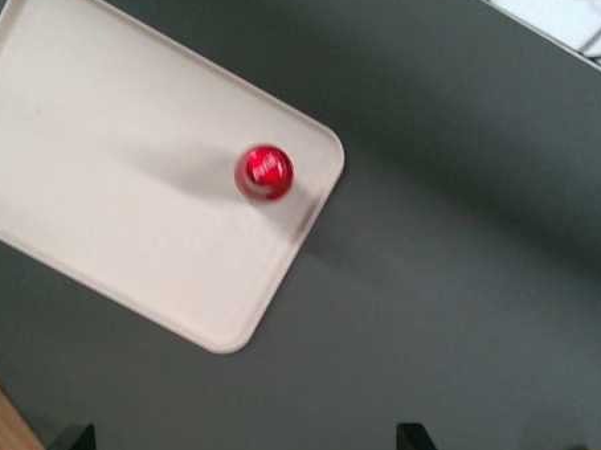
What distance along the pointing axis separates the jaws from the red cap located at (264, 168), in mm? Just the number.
293
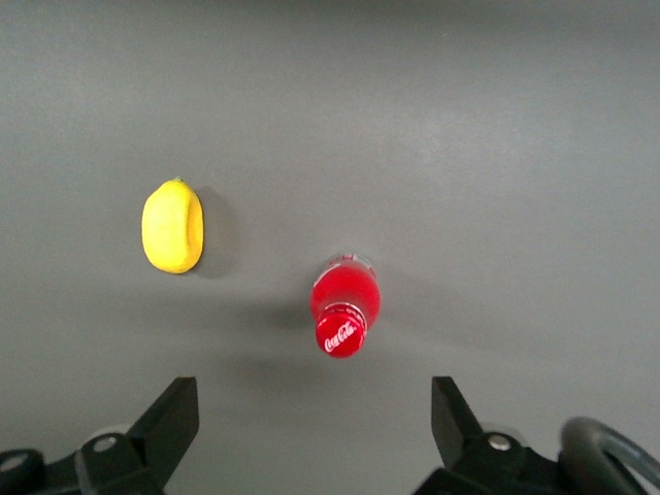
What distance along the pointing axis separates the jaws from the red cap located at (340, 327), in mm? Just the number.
54
